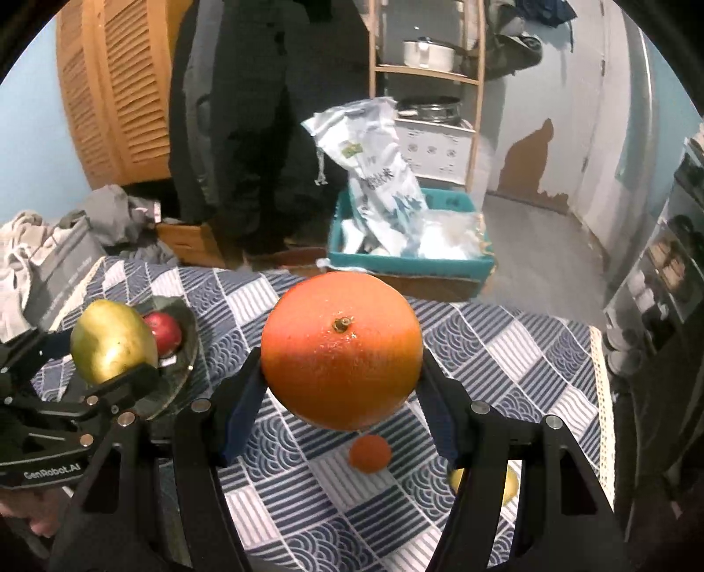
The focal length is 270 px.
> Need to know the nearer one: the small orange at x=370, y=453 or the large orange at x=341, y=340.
the large orange
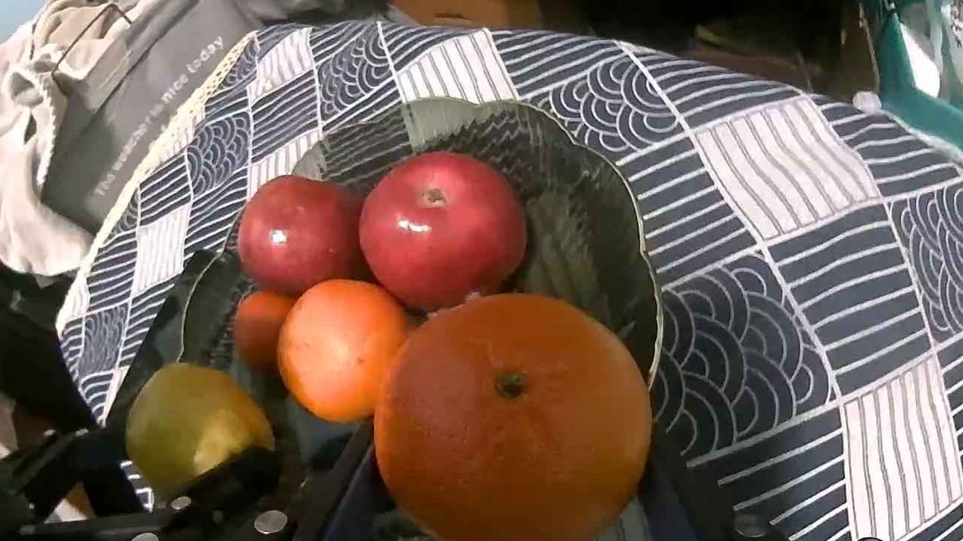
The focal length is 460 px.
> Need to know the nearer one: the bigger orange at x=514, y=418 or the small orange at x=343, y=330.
the bigger orange
